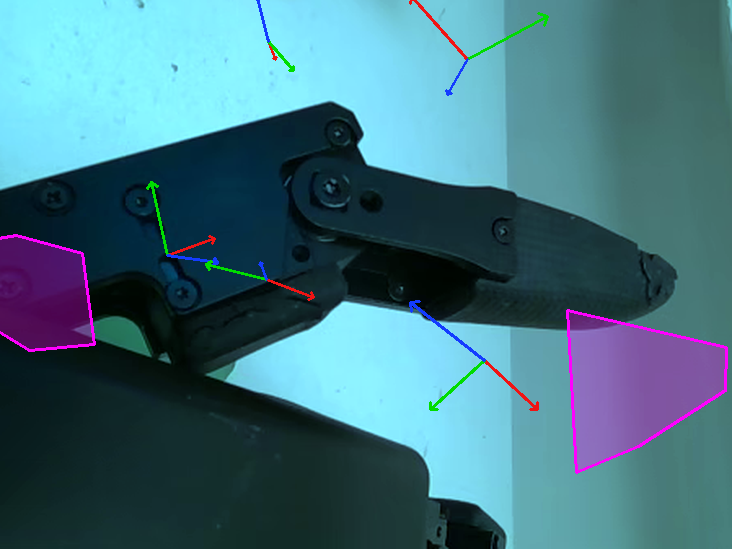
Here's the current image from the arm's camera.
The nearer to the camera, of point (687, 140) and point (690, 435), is point (690, 435).
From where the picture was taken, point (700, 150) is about 96.6 cm away.
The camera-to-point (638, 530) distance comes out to 78.7 cm.
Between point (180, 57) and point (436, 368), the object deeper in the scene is point (436, 368).
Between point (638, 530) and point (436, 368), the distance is 49.3 cm.
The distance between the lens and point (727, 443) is 78.7 cm.
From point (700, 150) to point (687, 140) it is 2.6 cm.
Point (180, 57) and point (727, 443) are 80.3 cm apart.
